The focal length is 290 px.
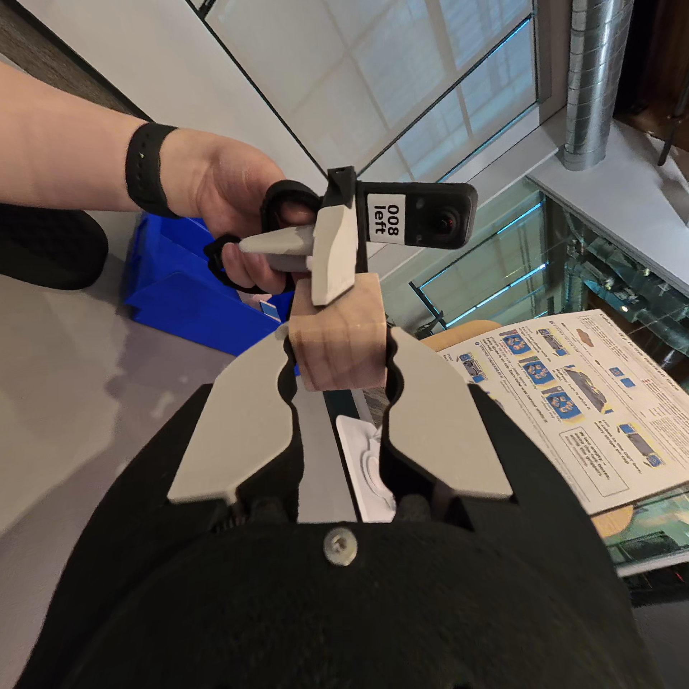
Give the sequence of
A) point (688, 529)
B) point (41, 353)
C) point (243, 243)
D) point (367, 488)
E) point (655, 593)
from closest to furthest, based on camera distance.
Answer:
point (243, 243)
point (41, 353)
point (367, 488)
point (655, 593)
point (688, 529)

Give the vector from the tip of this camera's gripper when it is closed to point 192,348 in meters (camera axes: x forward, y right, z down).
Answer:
(0.228, -0.196, 0.011)

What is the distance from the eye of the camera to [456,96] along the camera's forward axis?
262.5 cm

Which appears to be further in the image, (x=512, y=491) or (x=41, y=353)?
(x=41, y=353)

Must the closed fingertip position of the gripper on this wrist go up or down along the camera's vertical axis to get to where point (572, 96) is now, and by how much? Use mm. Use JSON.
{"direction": "up", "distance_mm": 1971}

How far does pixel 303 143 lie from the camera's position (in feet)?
8.388

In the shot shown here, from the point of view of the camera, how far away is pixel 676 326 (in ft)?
10.420

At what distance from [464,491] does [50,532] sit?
27.4 cm

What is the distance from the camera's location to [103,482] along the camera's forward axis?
0.229 meters

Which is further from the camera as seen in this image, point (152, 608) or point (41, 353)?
point (41, 353)

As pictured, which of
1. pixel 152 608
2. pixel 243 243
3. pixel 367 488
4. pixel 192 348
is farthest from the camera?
pixel 367 488

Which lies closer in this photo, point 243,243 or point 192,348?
point 243,243

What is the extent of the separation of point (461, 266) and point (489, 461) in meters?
4.935

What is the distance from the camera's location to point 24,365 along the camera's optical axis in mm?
230

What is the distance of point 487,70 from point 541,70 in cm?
53.0

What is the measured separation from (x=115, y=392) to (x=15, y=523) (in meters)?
0.112

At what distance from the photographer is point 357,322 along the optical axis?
0.112 metres

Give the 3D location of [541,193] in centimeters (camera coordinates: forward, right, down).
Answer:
(377.1, 257.3, -196.9)

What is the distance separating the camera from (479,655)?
0.039m

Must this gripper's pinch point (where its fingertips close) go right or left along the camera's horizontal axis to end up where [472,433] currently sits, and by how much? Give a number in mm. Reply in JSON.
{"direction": "right", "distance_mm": 35}

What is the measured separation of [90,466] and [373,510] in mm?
407

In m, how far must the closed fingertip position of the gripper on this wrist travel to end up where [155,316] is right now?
0.281

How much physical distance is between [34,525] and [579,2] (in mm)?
3290

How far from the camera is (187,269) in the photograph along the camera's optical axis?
0.449 m

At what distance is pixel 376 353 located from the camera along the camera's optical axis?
120mm

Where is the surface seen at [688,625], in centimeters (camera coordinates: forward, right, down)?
(54.5, 65.0, 53.0)

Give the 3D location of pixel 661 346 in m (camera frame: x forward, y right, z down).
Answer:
(3.720, 4.076, 0.025)
